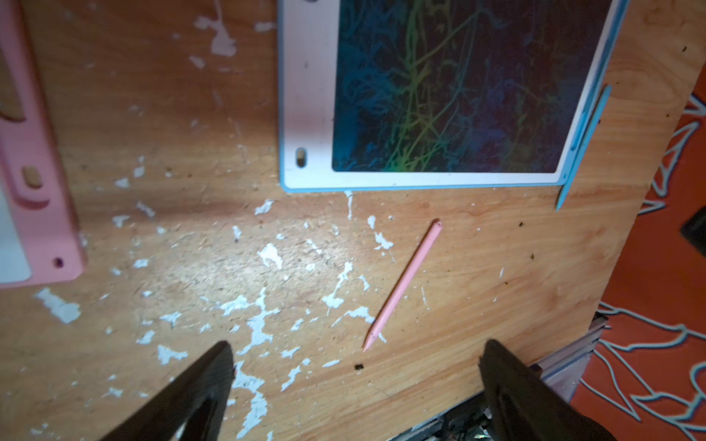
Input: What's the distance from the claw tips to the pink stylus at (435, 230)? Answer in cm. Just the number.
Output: 12.6
